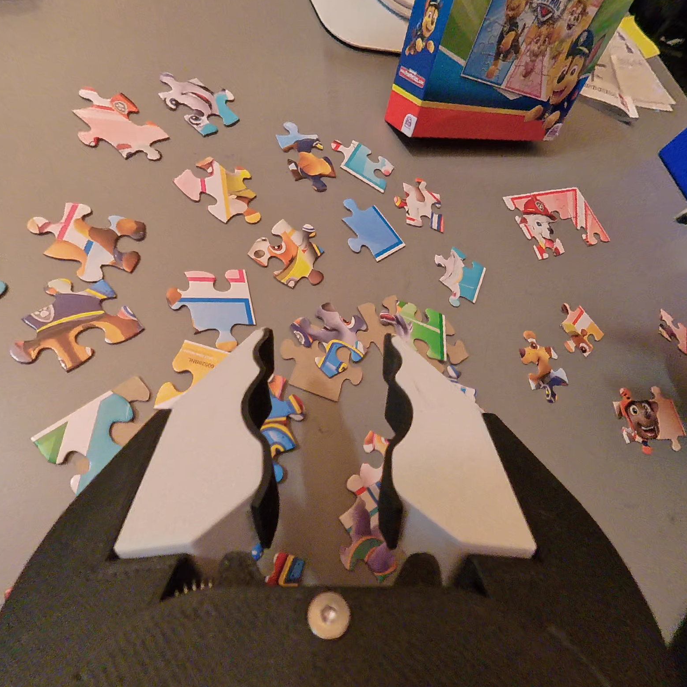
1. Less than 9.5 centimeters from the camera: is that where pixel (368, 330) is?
no
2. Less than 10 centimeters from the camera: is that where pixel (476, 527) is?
yes
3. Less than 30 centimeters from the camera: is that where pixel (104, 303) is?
yes
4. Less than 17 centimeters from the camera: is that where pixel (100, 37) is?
no
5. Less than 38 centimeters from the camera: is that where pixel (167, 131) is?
yes
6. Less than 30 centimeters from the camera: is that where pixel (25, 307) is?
yes
